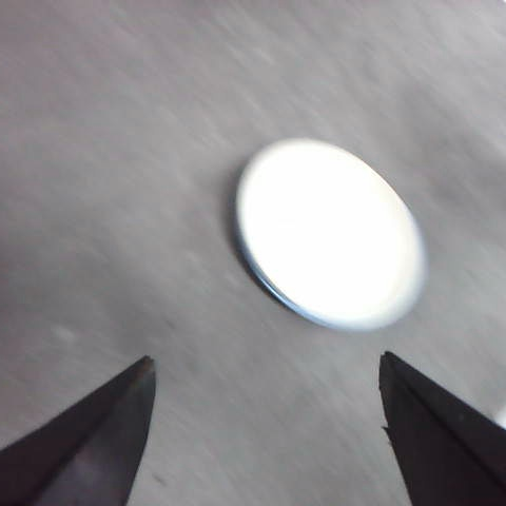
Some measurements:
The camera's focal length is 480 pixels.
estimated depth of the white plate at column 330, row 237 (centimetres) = 50
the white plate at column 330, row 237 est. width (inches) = 9
